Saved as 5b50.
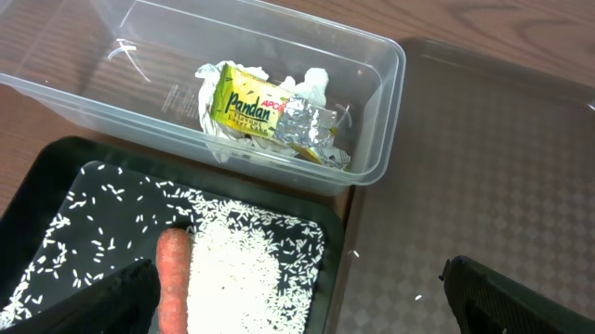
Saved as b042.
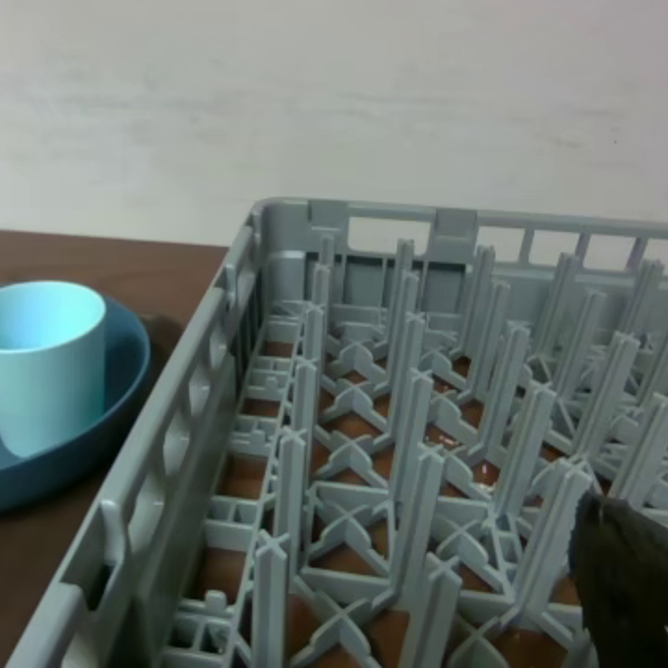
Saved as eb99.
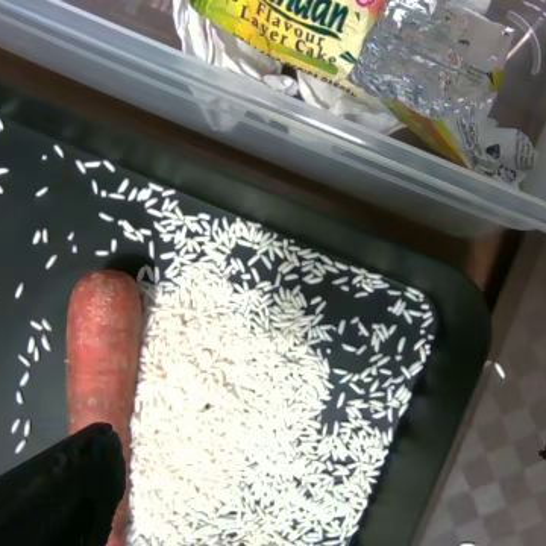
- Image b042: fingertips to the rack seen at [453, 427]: 296 mm.
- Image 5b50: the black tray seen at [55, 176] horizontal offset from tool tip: 220 mm to the left.
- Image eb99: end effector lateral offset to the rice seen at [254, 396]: 33 mm to the left.
